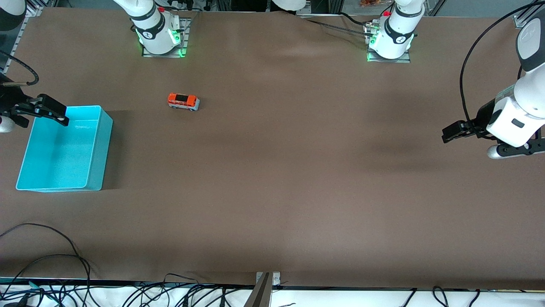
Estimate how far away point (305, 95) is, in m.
1.186
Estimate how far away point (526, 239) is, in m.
1.010
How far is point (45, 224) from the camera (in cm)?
102.1
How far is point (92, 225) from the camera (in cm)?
101.3
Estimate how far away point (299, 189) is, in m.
1.057
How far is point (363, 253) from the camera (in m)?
0.983
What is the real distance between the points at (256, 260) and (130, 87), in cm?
89.6
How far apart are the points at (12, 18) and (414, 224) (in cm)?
119.8
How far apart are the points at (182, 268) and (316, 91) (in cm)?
86.0
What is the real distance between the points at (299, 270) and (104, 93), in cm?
107.7
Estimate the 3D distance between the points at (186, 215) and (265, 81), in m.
0.642
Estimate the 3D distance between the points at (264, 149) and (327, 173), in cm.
26.6
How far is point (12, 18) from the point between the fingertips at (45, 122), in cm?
29.0
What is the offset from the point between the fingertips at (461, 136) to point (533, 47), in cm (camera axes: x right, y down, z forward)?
-5.5, -13.1, -25.6
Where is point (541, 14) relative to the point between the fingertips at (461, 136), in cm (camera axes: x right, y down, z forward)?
-4.4, -18.4, -26.0
